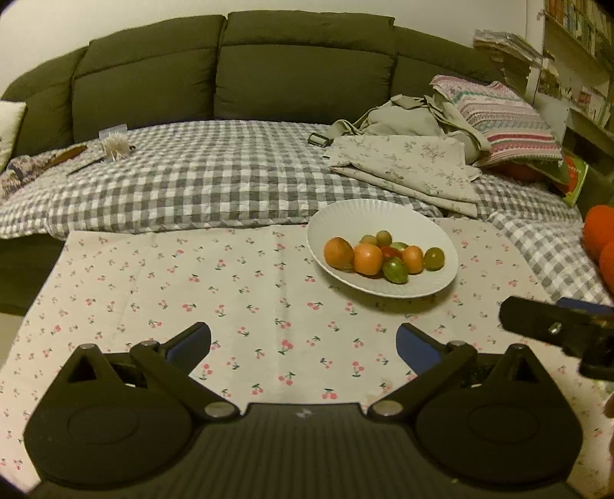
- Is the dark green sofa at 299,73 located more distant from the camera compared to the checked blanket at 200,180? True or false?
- True
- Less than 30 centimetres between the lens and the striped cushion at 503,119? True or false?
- False
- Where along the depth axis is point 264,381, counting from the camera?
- 25.8 centimetres
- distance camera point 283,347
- 28.8 centimetres
